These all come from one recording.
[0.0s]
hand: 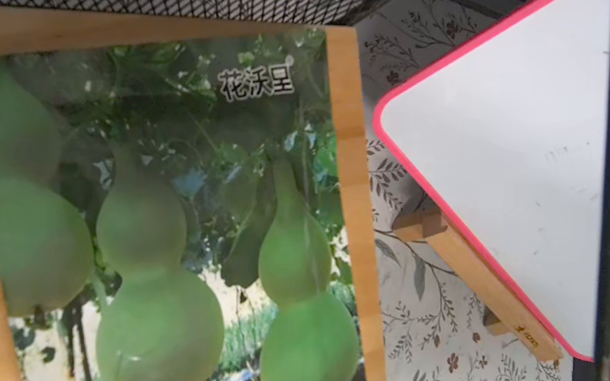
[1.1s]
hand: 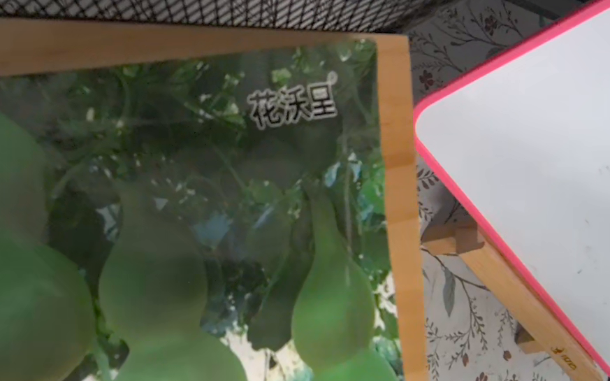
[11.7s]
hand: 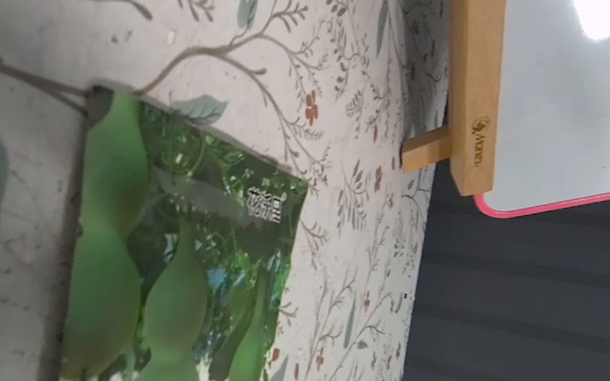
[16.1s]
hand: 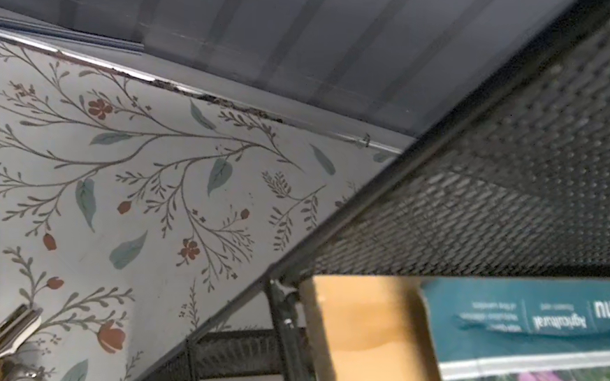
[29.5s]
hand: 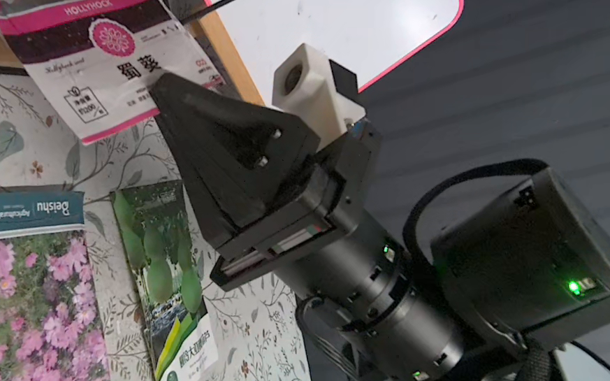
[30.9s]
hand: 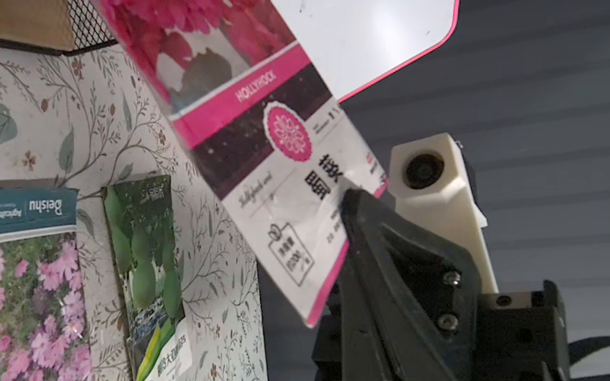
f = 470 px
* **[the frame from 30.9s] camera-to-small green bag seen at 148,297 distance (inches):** 14.1
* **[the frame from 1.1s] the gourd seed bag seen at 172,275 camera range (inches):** 4.4
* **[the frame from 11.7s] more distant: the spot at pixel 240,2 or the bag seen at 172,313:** spot at pixel 240,2
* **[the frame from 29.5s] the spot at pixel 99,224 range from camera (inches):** 12.7
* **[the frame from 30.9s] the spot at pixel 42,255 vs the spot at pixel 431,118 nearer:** spot at pixel 42,255
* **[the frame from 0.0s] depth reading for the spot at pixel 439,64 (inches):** 12.9
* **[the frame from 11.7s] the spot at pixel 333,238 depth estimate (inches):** 10.2
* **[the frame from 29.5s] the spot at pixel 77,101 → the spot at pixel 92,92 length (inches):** 0.4
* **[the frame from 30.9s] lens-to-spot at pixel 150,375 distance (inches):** 13.7
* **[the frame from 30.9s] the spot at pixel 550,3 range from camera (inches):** 31.3
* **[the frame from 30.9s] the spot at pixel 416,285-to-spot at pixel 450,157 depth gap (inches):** 2.4
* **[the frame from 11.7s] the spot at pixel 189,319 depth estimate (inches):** 5.3
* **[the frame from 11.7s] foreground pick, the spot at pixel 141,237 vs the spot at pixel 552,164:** spot at pixel 141,237
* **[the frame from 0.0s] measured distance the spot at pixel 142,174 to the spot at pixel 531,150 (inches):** 11.8
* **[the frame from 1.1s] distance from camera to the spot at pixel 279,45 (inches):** 5.2
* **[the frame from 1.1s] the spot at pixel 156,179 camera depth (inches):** 4.3
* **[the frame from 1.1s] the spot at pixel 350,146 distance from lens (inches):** 5.8
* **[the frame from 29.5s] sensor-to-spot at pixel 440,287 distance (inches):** 10.3
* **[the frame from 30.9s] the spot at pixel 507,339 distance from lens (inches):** 8.3
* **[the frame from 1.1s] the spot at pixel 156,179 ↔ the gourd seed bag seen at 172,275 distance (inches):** 0.9
